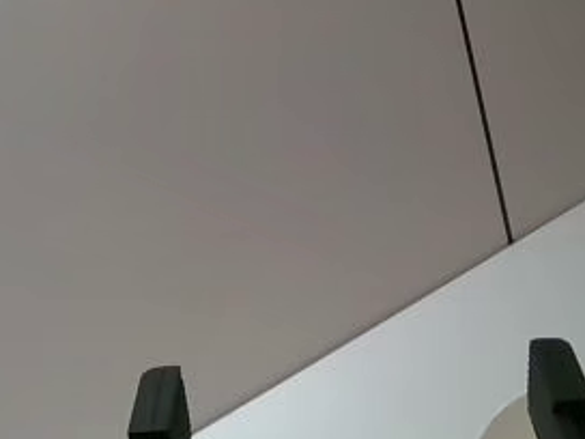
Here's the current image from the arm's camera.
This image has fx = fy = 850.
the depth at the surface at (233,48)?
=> 49.3 cm
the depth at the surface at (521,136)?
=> 61.5 cm
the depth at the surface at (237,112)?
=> 50.7 cm
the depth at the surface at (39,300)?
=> 48.8 cm
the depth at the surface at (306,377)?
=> 56.9 cm
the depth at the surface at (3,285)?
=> 47.6 cm
